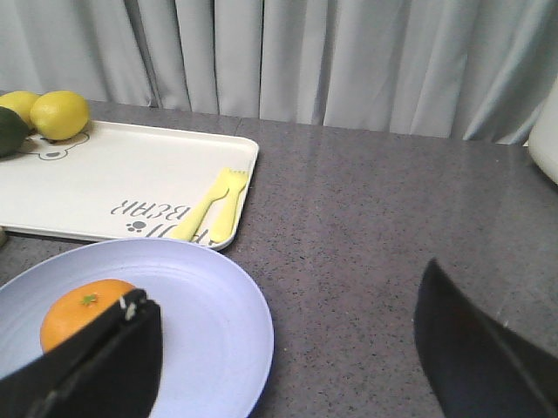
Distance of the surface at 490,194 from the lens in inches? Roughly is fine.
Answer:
23
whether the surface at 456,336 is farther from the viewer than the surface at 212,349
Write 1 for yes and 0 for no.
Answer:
0
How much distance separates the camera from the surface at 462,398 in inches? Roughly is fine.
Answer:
4
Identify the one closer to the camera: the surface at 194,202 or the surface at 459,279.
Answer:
surface at 459,279
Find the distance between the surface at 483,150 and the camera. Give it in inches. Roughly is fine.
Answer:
28
